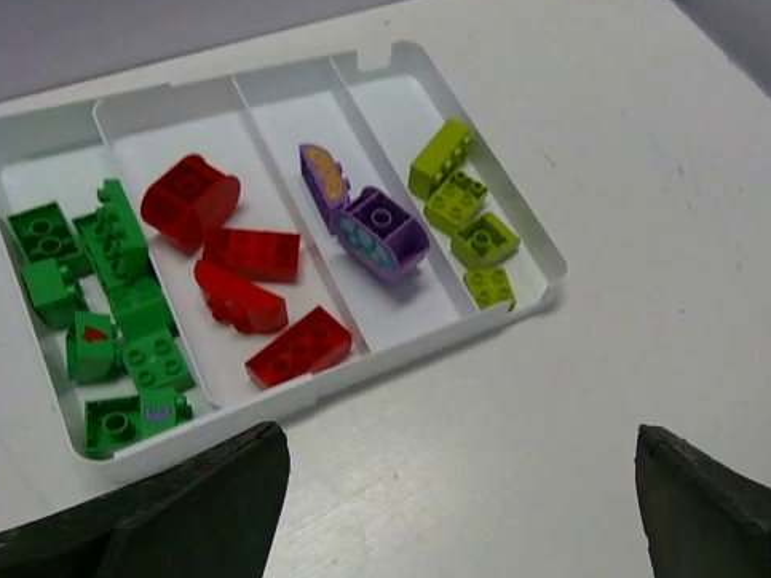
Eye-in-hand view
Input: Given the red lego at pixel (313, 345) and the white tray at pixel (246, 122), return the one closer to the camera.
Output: red lego
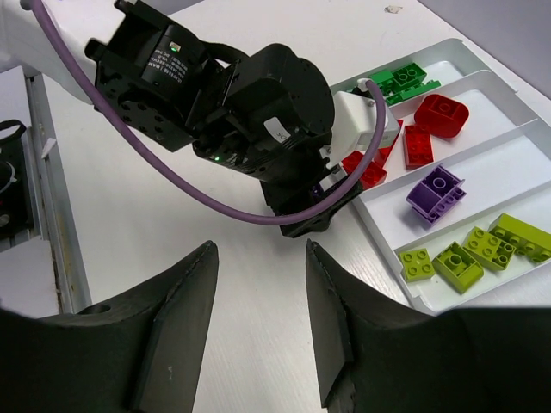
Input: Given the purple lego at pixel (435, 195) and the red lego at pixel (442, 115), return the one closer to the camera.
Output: purple lego
